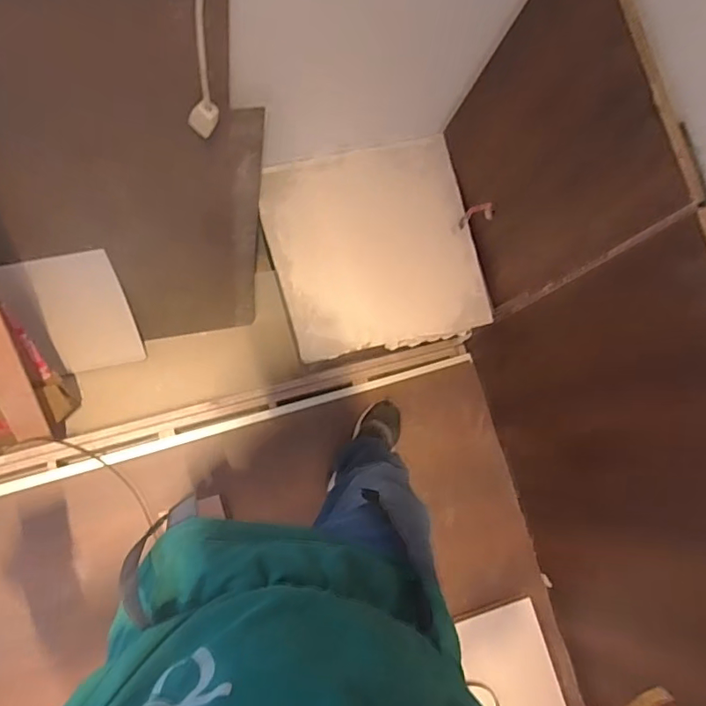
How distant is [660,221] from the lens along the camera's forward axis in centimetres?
85.3

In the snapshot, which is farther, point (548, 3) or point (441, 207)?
point (441, 207)

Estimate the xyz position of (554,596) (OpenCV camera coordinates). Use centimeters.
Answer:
(50.2, 62.4, 131.2)

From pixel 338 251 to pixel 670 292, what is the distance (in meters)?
0.655

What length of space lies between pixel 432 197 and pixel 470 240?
0.459 feet

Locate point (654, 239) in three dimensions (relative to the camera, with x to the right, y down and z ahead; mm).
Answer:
(443, -158, 875)

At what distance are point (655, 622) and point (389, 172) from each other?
110.3cm

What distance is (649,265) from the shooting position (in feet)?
2.948

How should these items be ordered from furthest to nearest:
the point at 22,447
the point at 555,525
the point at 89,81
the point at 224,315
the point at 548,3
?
the point at 224,315 > the point at 555,525 > the point at 22,447 > the point at 548,3 > the point at 89,81

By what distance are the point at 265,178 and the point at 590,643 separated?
4.271 ft

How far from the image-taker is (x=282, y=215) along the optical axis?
1200 millimetres

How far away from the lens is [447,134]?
1.283 metres

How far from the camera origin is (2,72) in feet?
2.590

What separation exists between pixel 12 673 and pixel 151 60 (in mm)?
1227

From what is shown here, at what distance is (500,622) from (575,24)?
122.2 centimetres

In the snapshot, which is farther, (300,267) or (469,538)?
(469,538)

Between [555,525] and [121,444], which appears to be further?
[555,525]

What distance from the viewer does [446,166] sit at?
1.302m

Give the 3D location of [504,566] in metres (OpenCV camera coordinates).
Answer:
(0.371, 0.542, 1.292)

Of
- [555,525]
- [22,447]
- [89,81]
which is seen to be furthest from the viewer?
[555,525]

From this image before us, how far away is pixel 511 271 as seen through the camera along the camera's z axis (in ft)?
3.951

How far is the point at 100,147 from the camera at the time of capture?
37.32 inches

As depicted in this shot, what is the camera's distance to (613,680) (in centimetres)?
114.7
